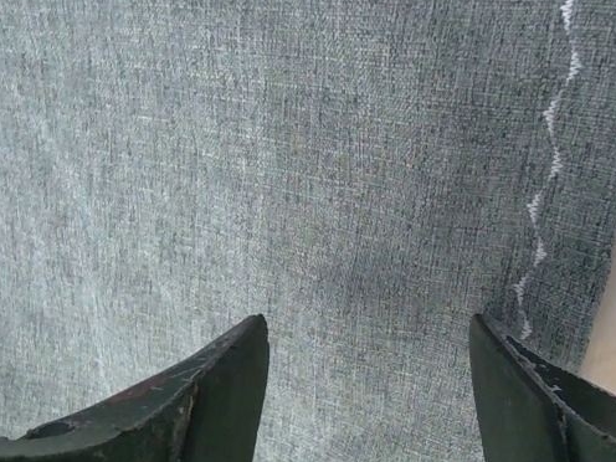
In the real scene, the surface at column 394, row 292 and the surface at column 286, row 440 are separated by 3.2 inches, point to point.
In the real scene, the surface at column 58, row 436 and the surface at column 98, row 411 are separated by 0.5 inches, point to point.
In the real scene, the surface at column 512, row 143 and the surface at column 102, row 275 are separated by 6.9 inches, point to point.
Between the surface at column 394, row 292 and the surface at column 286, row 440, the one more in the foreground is the surface at column 394, row 292.
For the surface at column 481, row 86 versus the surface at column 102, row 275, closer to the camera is the surface at column 481, row 86.
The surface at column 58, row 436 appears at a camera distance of 2.8 inches.
